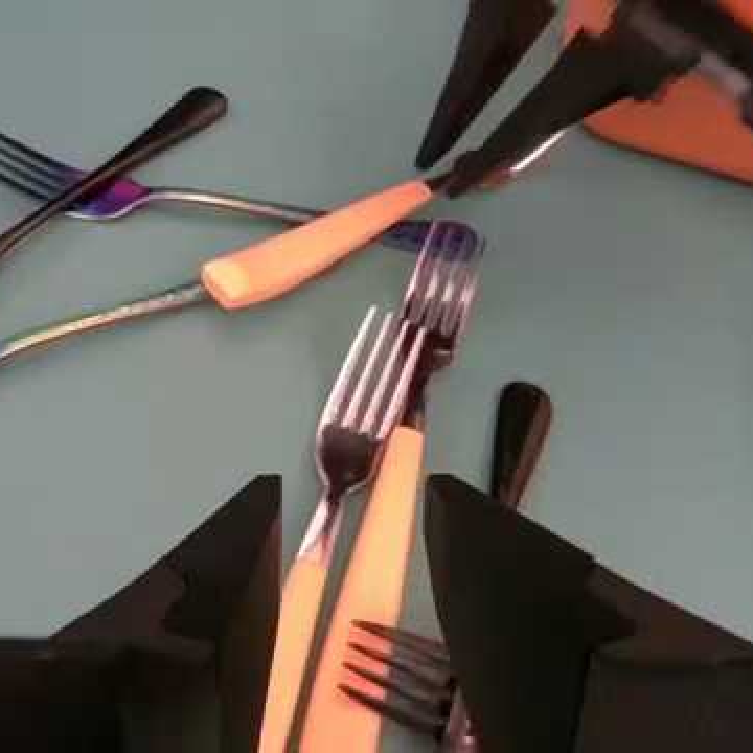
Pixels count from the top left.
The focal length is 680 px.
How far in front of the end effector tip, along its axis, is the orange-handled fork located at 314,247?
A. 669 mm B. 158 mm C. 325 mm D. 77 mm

B.

